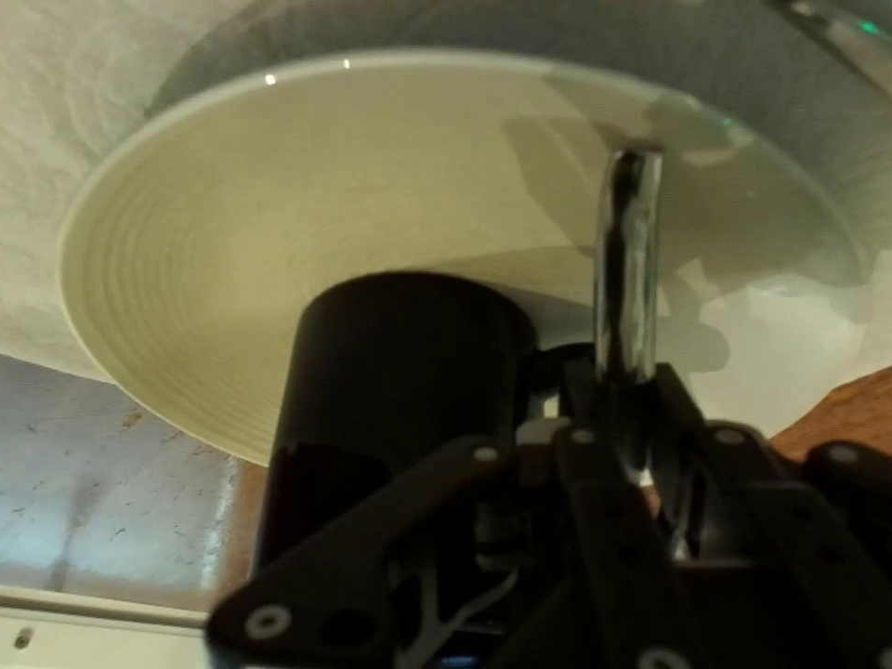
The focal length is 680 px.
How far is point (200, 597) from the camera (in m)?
0.613
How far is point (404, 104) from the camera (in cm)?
13.2
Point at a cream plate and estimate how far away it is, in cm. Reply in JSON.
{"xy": [363, 163], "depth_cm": 15.5}
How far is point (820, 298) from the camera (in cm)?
17.6
